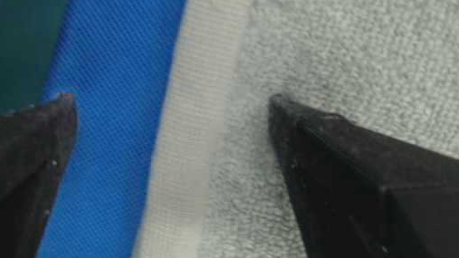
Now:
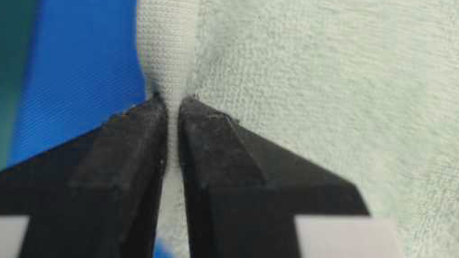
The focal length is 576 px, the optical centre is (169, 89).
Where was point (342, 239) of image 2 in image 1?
moved
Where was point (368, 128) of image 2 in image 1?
out of view
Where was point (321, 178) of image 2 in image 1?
on the gripper
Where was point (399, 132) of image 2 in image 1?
out of view
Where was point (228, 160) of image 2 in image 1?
on the gripper
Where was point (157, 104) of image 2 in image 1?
on the gripper
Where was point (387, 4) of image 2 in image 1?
out of view
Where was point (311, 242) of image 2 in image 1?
on the gripper
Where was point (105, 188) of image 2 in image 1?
on the gripper
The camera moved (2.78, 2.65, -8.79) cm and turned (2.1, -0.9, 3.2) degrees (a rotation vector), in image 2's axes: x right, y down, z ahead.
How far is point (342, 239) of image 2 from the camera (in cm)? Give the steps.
In image 1: it moved, so can't triangulate
Depth ≈ 7.7 cm
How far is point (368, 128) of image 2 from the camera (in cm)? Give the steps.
In image 1: out of view, so can't triangulate
Depth ≈ 20.5 cm
